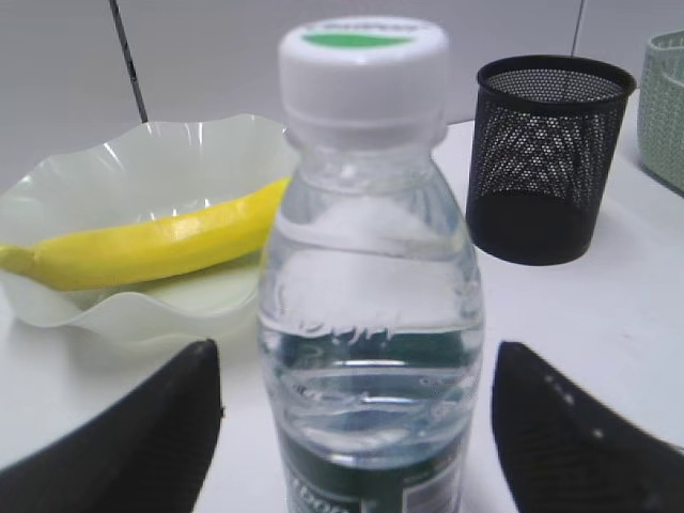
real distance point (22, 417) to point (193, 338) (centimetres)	8
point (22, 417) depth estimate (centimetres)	25
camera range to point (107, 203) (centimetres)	35
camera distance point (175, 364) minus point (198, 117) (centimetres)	-31
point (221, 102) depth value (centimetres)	42
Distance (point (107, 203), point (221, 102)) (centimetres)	12
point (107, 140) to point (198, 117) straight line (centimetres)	7
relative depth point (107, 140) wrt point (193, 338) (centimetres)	12
